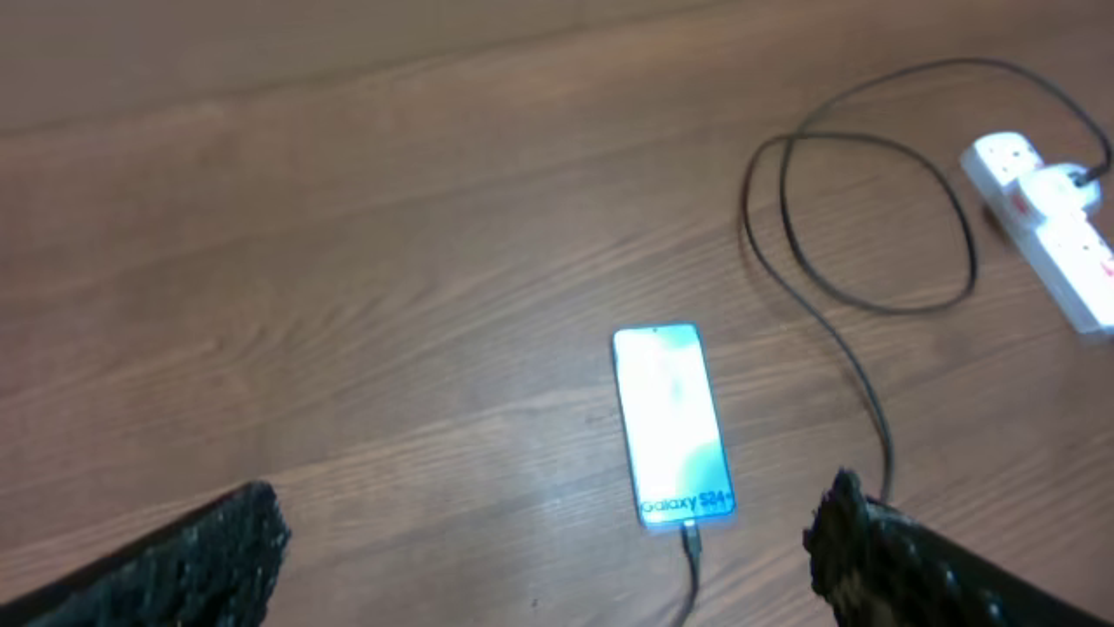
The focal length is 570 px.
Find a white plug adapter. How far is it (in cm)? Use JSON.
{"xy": [1041, 206], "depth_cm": 49.9}
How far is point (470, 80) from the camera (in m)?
0.575
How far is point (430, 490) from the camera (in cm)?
43.1
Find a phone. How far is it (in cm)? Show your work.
Position in the image: (674, 441)
Edges: (657, 326), (688, 519)
Size in the image = sqrt((688 - 657)^2 + (519 - 326)^2) = 195 px
True size ≈ 15.5 cm
Depth = focal length * true size / size in the image = 570 * 15.5 / 195 = 45.3 cm
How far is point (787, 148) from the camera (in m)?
0.568
